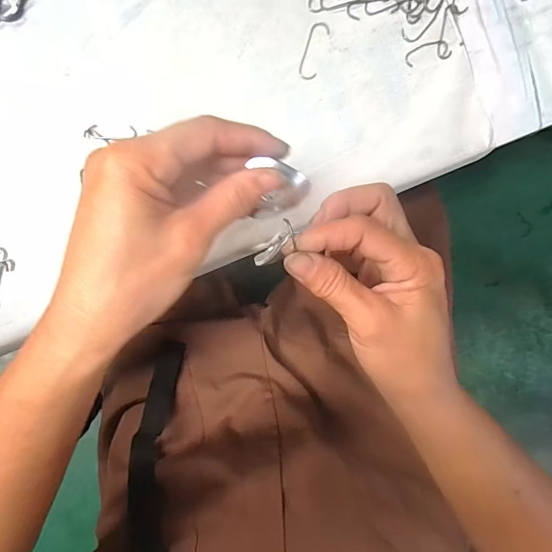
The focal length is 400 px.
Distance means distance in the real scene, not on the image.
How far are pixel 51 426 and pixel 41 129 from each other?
0.806 feet

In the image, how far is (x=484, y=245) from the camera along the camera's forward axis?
1170 millimetres

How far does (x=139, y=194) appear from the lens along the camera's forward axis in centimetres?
15.5

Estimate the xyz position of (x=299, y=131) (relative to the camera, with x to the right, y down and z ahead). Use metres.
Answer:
(0.019, -0.121, 0.328)

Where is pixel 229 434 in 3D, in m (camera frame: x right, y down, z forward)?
(-0.043, 0.143, 0.374)

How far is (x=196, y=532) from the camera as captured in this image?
0.315 m

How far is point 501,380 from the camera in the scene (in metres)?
1.198

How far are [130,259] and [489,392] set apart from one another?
1.288 m

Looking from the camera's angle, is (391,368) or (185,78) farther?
(185,78)

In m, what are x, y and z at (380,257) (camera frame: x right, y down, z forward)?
(0.052, -0.010, 0.206)

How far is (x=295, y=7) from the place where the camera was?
320mm

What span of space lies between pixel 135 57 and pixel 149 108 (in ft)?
0.143

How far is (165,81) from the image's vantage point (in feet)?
1.025

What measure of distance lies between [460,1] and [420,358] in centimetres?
30.6

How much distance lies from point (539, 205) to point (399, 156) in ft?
3.401

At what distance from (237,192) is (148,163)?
0.138 ft

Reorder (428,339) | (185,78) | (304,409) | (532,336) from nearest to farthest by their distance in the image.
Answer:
(428,339), (185,78), (304,409), (532,336)

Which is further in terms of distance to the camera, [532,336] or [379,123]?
[532,336]

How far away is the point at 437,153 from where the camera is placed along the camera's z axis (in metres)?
0.335

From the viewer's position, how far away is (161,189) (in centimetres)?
16.2

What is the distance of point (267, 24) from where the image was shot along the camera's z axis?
32.0 cm

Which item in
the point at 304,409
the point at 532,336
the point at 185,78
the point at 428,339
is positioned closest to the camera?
the point at 428,339

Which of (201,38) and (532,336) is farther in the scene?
(532,336)
